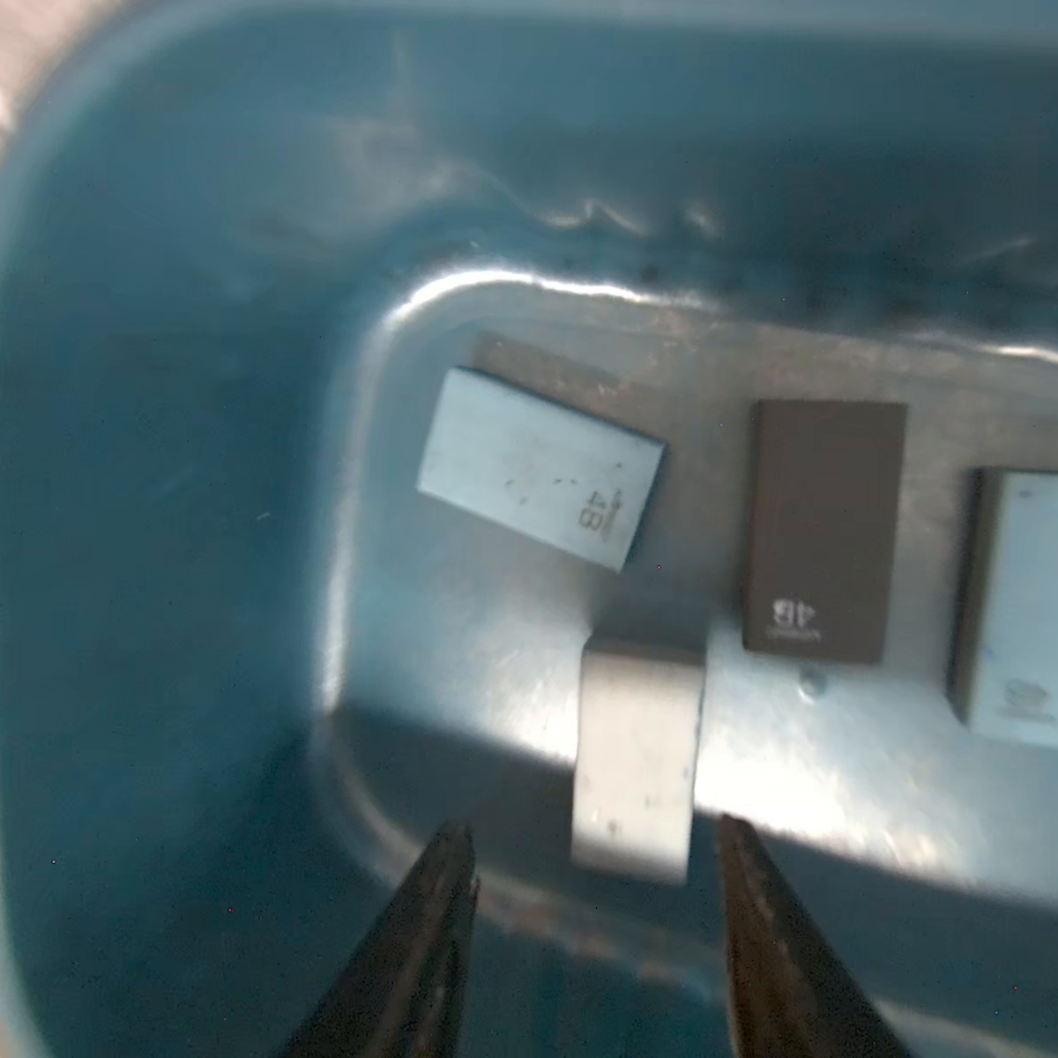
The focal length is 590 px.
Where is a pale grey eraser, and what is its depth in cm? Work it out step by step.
Position in the image: (635, 760)
Opposite edges: (626, 875), (645, 643)
Size in pixels = sqrt((645 - 626)^2 + (875 - 643)^2) = 233 px
Physical size: about 4.7 cm
Distance = focal length * physical size / size in pixels = 590 * 4.7 / 233 = 11.9 cm
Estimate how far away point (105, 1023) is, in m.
0.096
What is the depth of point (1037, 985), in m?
0.120
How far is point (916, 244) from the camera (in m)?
0.084
